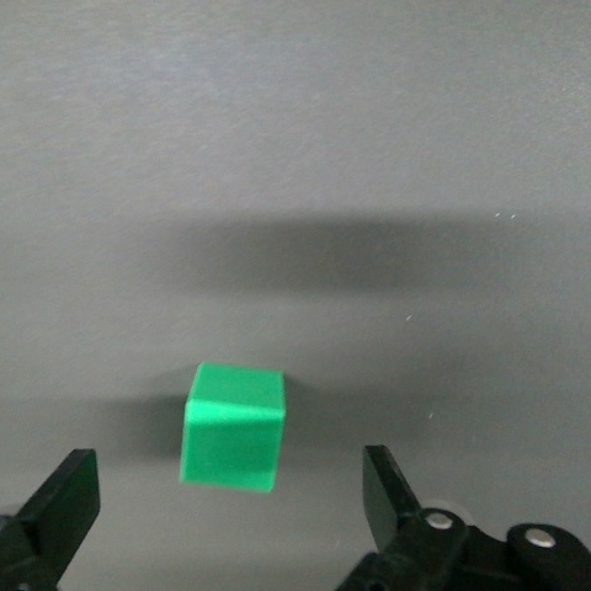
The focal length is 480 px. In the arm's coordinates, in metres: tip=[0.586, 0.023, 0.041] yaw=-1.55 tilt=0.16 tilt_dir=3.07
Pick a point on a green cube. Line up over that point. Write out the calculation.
Green cube: pixel (233, 426)
Where the gripper would land: (233, 468)
Error right in the picture ≈ 0.000 m
Error up in the picture ≈ 0.017 m
Picture right, in the arm's axes = (cos(yaw), sin(yaw)) = (cos(-1.55), sin(-1.55)) = (0.021, -1.000)
Picture up, in the arm's axes = (-sin(yaw), cos(yaw)) = (1.000, 0.021)
Move = error right × picture right + error up × picture up = 0.000 × (0.021, -1.000) + 0.017 × (1.000, 0.021) = (0.017, 0.000) m
New position = tip + move = (0.586, 0.023) + (0.017, 0.000) = (0.603, 0.023) m
Length of the move = √(0.017² + 0.000²) = 0.017 m
Lined up before the move (within 0.02 m)? 0.017 < 0.02, so yes
